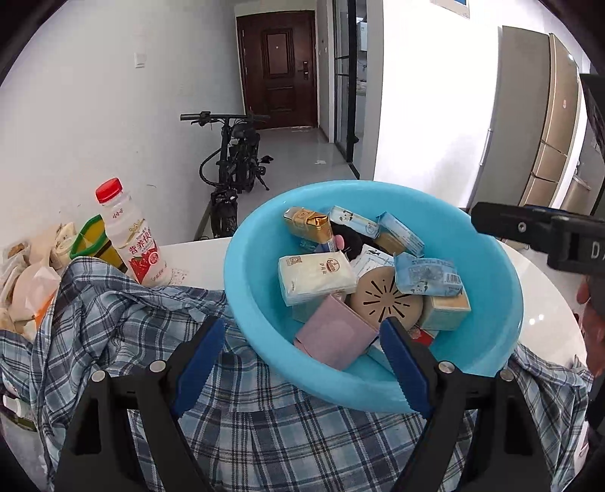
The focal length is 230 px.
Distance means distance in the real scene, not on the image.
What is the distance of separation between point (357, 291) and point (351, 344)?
0.06 meters

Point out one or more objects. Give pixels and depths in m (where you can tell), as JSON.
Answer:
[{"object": "red-capped drink bottle", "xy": [131, 235], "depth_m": 0.270}, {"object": "white tissue pack", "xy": [315, 276], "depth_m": 0.231}, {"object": "gold carton", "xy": [306, 223], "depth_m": 0.250}, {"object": "light blue basin", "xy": [502, 303]}, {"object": "round beige lid", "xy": [385, 303], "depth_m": 0.230}, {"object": "yellow green container", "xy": [95, 238]}]

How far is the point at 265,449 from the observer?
18.1 centimetres

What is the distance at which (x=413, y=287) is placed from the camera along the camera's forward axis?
21.1cm

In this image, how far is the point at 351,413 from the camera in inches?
7.95

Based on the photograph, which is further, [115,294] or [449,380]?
[115,294]

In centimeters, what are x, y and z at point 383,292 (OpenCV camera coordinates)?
(8.7, 3.8, 23.7)

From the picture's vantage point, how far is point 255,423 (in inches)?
7.94

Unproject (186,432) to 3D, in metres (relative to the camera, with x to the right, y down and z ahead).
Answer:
(-0.130, 0.199, 0.183)

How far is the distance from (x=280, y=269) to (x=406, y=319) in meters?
0.14

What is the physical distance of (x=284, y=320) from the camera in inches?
10.42

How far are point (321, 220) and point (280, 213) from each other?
56 millimetres

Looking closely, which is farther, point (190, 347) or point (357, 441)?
point (357, 441)

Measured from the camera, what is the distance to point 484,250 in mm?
198

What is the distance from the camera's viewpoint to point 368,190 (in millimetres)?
287

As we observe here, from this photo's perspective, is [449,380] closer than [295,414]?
Yes

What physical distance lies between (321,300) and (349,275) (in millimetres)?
38

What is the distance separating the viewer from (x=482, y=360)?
12.1cm
